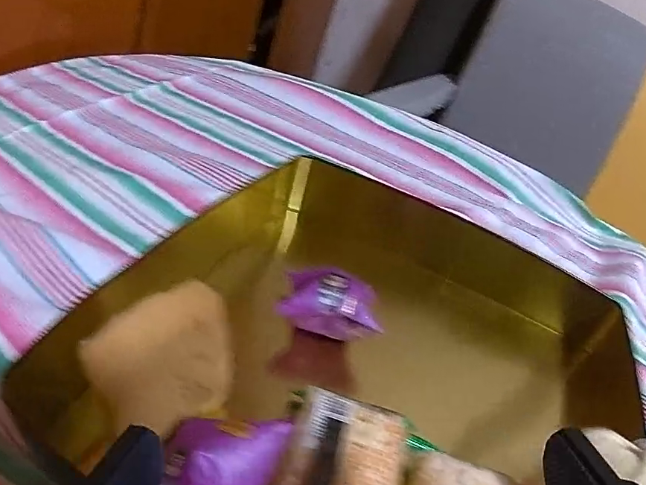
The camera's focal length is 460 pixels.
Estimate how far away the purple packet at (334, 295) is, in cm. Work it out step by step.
Physical size ≈ 3.9 cm
Edges: (324, 336), (342, 270)
Apparent size = √((342 - 324)² + (336 - 270)²) = 68 px
Depth = focal length × physical size / apparent size = 460 × 3.9 / 68 = 26.4 cm
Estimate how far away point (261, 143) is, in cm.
44.1
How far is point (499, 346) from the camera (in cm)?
30.9
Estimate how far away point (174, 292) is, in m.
0.16
